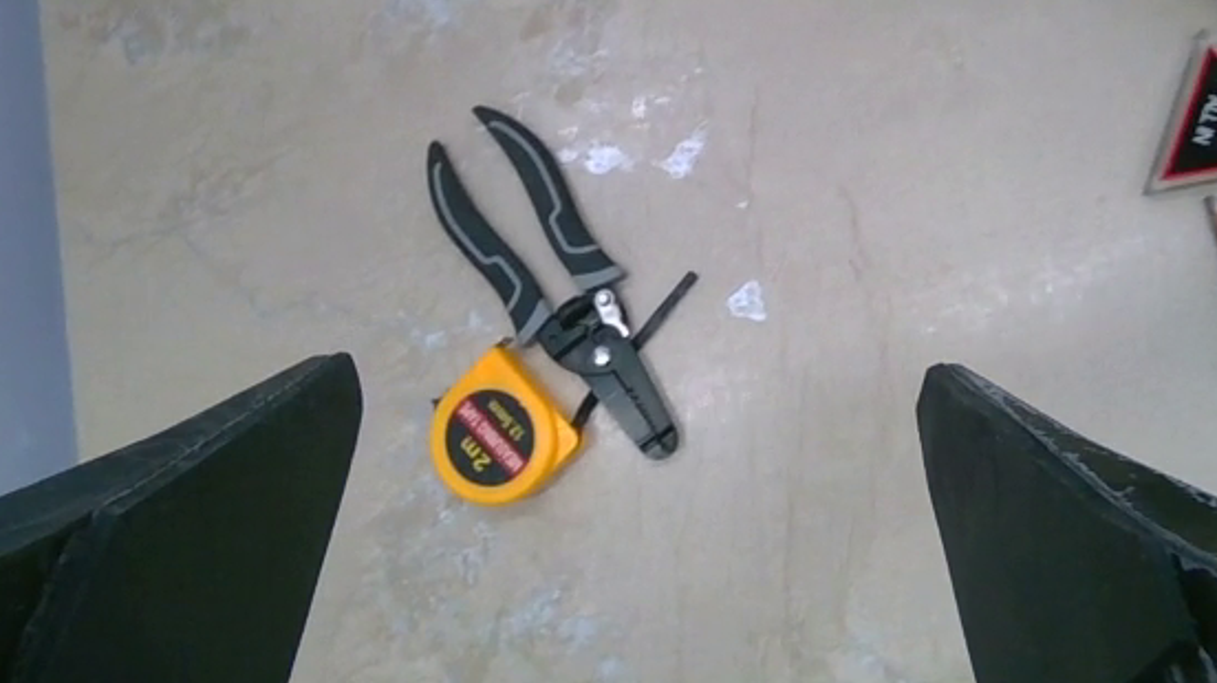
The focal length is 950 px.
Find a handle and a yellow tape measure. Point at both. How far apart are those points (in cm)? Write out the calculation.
Handle: pixel (598, 272), depth ≈ 41.2 cm
Yellow tape measure: pixel (505, 437), depth ≈ 39.8 cm
Difference in the image plane ≈ 7.8 cm
Depth difference = 41.2 - 39.8 = 1.4 cm
Distance = √(difference in the image plane² + depth difference²) = √(7.8² + 1.4²) = 7.9 cm
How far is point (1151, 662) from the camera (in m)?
0.076
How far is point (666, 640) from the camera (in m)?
0.392
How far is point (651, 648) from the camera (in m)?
0.393
